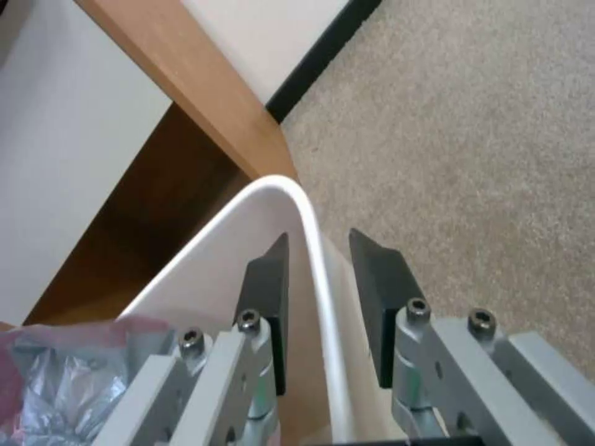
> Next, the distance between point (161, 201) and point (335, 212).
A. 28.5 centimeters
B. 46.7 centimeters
B.
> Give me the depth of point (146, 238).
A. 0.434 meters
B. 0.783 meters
B.
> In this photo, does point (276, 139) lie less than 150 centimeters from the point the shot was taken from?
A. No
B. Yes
B.
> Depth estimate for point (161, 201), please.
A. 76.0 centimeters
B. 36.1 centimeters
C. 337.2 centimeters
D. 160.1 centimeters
A.
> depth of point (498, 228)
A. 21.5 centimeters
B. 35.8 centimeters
B.
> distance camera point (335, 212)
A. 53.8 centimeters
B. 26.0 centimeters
A.
